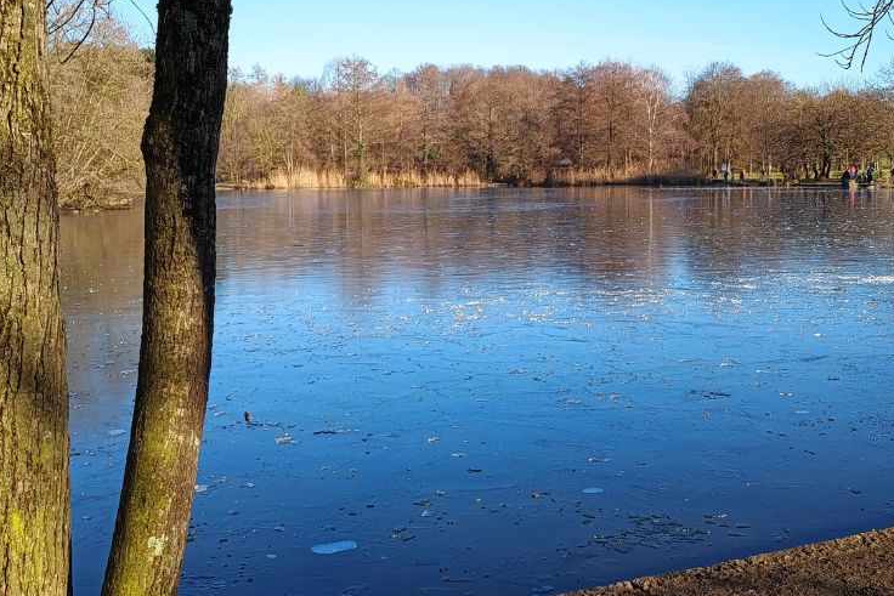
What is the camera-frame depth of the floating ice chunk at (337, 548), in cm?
473.0
